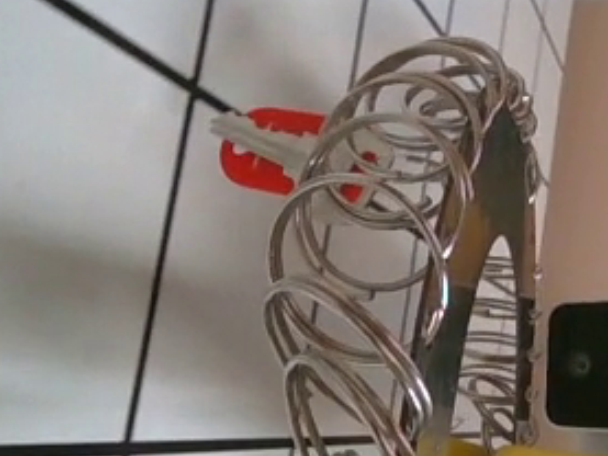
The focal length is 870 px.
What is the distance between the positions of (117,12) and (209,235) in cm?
7.2

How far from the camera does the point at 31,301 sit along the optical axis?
0.656 ft

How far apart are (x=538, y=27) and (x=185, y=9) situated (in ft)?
1.43

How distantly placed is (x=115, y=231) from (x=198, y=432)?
2.96 inches

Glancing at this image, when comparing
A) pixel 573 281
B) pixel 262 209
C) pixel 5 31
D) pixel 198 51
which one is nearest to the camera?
pixel 5 31

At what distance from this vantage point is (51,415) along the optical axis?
20.8cm

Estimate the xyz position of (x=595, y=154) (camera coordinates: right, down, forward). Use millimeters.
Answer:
(256, -64, 743)

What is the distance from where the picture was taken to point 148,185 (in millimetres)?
234

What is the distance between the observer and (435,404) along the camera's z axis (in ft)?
0.34

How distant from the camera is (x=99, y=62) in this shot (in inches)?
8.43

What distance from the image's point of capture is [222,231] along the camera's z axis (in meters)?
0.27

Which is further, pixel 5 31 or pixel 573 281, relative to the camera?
pixel 573 281

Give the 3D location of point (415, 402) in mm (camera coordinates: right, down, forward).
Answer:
(13, 20, 99)

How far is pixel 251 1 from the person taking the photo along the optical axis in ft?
0.89

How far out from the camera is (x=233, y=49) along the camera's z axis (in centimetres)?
26.5

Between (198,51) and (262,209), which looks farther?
(262,209)

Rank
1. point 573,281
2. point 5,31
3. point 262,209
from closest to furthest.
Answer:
point 5,31, point 262,209, point 573,281

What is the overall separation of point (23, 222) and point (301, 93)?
133mm

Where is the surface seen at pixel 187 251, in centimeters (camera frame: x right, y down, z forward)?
(-3.3, 0.7, 25.2)

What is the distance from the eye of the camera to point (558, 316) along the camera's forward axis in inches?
10.68

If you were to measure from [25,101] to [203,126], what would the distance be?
0.07 m

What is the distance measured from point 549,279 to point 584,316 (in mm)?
485
